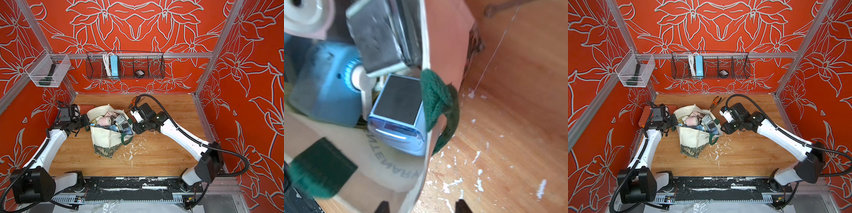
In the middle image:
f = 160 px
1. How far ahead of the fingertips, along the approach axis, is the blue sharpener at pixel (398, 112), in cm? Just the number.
6.8
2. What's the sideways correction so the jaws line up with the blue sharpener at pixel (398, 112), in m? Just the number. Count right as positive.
-0.024
